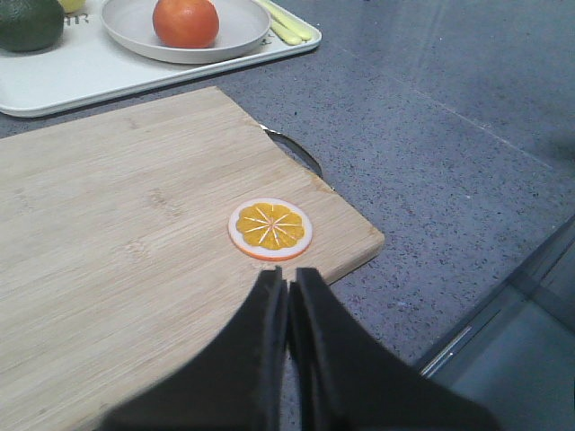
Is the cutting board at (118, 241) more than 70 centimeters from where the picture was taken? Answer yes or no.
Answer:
no
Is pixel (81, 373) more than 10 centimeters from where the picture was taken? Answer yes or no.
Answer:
yes
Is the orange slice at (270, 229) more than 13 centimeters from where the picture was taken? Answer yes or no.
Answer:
yes
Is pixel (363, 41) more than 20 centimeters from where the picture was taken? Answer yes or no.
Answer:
yes
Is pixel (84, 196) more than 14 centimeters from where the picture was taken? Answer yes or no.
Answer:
yes
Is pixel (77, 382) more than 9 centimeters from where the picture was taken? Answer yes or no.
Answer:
yes
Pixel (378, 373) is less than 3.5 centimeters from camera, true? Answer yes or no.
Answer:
no
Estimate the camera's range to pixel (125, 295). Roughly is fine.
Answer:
26 centimeters
